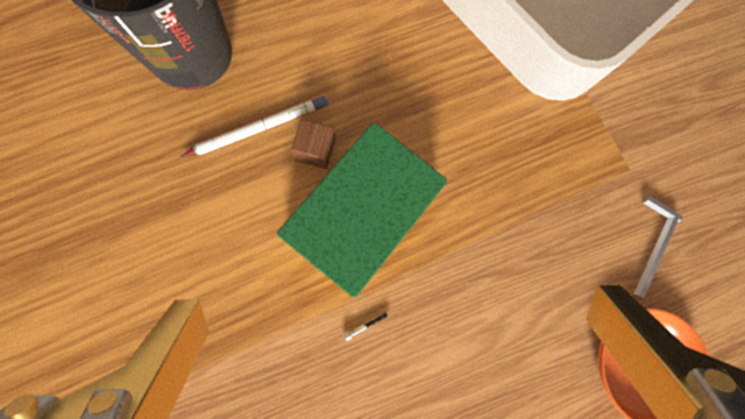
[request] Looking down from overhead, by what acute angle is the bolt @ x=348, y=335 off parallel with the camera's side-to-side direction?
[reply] 28°
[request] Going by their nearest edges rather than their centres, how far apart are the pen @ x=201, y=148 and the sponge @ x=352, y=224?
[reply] 1.6 inches
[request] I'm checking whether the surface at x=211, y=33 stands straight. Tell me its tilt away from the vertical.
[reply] 5°
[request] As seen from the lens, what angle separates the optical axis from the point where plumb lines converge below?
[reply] 12°
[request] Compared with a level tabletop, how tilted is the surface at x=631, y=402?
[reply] 1°
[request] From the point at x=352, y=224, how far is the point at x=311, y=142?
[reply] 2.5 inches
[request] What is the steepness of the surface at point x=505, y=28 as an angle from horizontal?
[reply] 90°
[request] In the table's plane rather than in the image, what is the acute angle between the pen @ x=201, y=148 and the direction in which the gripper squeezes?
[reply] 23°
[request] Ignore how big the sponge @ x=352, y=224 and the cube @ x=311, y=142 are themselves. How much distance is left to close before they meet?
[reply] 0.4 inches
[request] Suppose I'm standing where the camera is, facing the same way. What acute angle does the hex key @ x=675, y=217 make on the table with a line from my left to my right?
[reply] 58°
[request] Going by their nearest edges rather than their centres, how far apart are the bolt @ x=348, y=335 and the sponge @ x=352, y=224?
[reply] 0.7 inches
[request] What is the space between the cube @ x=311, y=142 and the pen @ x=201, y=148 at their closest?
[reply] 0.4 inches
